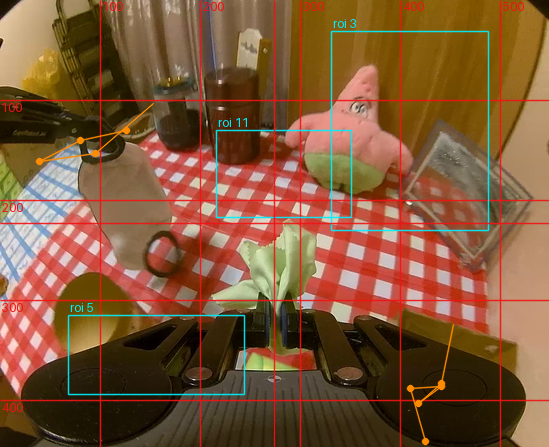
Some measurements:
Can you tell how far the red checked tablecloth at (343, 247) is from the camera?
Approximately 39.4 centimeters.
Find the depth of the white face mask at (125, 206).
Its depth is about 26.3 centimeters.
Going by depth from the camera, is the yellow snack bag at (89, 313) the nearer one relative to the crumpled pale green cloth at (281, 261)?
no
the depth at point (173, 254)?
About 38.6 centimeters.
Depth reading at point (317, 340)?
8.1 centimeters from the camera.
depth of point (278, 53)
Around 117.1 centimeters.
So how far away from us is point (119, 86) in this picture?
About 172.7 centimeters.
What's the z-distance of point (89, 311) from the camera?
It's 17.8 centimeters away.
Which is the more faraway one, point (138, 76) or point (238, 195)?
My answer is point (138, 76).
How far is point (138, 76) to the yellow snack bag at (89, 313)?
213.2 centimeters or so.
